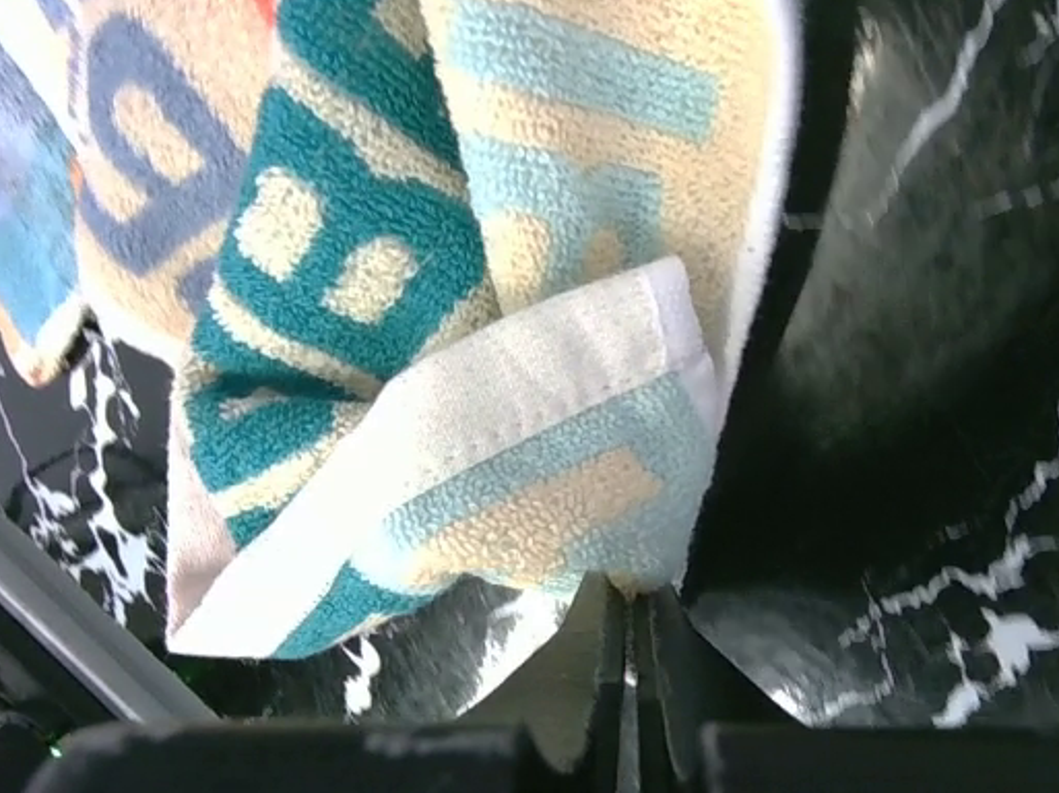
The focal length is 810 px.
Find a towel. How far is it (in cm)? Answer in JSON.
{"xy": [459, 366], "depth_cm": 11.3}
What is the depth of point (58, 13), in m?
0.161
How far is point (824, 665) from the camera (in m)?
0.143
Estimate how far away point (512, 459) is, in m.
0.116
